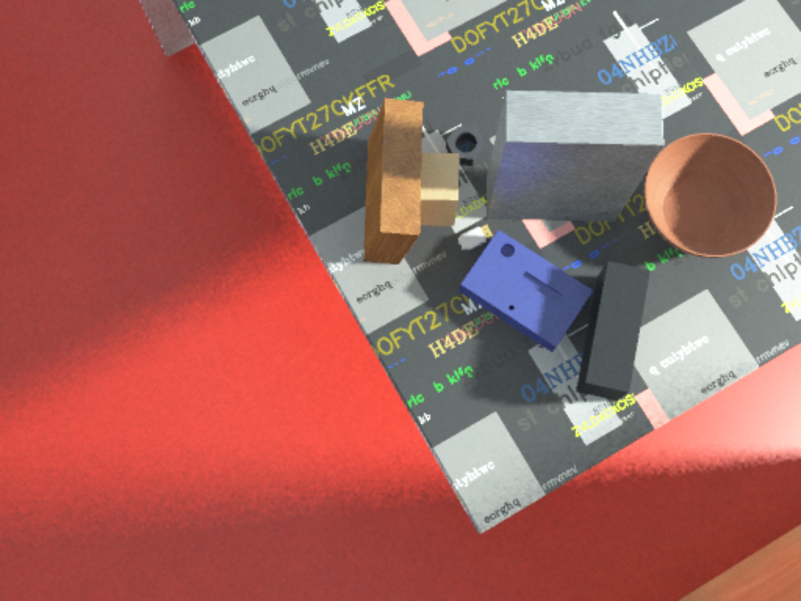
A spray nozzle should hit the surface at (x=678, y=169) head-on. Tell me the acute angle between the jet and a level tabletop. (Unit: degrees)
39°
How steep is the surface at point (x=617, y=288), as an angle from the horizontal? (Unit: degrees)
0°
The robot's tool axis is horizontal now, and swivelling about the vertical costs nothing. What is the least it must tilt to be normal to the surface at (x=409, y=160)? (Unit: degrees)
79°
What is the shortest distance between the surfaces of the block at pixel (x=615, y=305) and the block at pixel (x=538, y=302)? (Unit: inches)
0.2 inches
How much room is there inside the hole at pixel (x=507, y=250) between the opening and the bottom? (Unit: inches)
0.3 inches
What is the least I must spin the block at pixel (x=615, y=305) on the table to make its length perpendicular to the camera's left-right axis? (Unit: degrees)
14°
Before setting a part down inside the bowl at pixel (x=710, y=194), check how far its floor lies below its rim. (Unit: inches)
2.1 inches
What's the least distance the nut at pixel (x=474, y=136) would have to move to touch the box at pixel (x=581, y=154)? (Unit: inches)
0.8 inches
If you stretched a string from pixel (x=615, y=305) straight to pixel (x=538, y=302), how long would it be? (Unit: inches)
3.2 inches
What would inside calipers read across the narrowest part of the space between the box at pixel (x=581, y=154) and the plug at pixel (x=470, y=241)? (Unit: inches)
0.3 inches
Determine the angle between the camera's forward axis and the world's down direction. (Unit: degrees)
14°
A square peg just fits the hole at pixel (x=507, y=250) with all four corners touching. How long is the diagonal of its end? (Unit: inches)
0.6 inches
